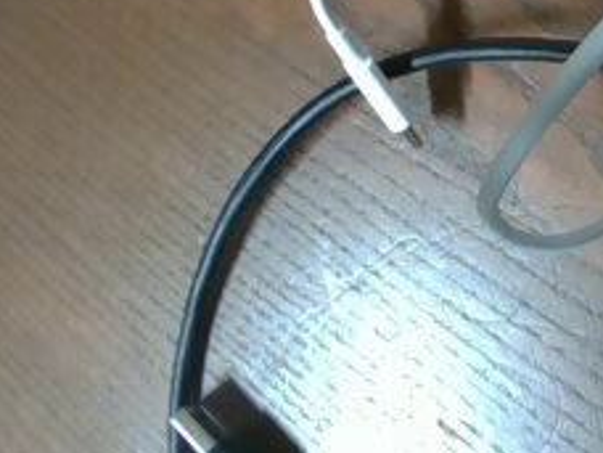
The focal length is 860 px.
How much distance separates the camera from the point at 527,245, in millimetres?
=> 180 millimetres
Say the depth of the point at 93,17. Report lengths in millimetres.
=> 226 millimetres
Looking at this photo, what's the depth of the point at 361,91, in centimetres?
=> 19.2 centimetres
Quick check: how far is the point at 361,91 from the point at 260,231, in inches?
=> 1.7 inches
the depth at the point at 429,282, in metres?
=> 0.193 metres
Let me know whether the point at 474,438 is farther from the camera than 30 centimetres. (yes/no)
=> no
